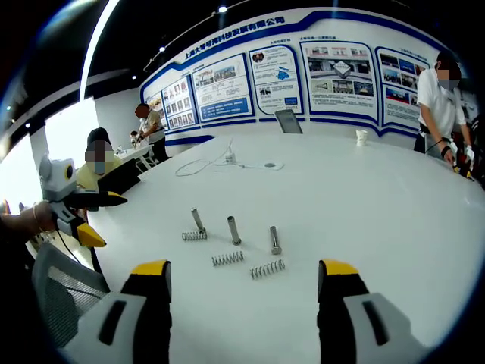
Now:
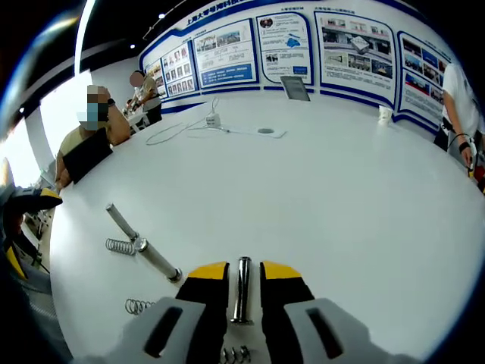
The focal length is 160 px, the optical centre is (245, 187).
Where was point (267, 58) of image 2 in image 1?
[261, 91]
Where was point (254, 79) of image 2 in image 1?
[250, 112]
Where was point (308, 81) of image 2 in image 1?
[299, 111]
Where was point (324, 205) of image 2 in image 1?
[308, 204]
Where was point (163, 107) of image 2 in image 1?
[166, 139]
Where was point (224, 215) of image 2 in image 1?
[257, 213]
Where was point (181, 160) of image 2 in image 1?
[216, 187]
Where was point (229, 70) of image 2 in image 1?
[226, 105]
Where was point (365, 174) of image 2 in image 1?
[335, 186]
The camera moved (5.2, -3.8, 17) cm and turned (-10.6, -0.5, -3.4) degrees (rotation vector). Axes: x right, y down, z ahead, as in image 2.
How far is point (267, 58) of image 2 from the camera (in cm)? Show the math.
Match in image 1: (261, 91)
Lens distortion: too large to triangulate
Estimated depth ≈ 156.4 cm
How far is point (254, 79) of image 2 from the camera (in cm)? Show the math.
Match in image 1: (250, 112)
Lens distortion: too large to triangulate
Estimated depth ≈ 188.1 cm
